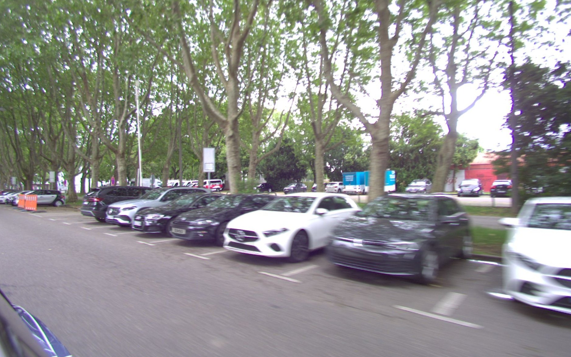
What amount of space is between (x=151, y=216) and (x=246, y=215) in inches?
156

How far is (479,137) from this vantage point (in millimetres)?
34499

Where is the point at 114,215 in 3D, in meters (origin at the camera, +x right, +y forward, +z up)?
(-6.25, 11.14, -1.32)

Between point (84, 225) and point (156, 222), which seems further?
point (84, 225)

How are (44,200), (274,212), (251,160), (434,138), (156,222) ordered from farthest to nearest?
(434,138) > (44,200) > (251,160) > (156,222) > (274,212)

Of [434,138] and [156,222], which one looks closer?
[156,222]

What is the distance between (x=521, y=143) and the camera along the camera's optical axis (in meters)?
13.7

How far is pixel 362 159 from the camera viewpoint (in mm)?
39324

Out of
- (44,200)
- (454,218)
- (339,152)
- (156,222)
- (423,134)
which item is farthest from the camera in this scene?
(339,152)

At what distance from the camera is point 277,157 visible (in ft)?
156

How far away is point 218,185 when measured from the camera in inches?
2290

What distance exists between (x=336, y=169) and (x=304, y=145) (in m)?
5.61

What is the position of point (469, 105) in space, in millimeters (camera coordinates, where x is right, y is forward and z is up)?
(10187, 17007, 3920)

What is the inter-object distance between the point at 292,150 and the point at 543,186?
3865 centimetres

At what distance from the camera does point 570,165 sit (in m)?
12.3

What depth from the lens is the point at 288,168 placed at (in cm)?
4843

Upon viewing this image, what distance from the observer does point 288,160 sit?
1872 inches

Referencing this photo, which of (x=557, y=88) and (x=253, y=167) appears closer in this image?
(x=557, y=88)

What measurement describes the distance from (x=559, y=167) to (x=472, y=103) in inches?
214

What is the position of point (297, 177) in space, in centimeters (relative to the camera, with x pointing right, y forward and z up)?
(196, 4814, 11)

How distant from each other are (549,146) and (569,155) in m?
1.97

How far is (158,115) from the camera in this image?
1786 inches

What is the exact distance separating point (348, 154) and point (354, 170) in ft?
8.23
